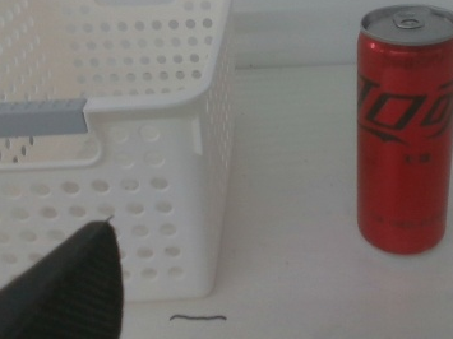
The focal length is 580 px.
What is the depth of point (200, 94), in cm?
26.4
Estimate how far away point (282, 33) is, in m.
0.624
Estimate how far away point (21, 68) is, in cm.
46.6
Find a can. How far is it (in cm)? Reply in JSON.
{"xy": [406, 129], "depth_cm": 31.0}
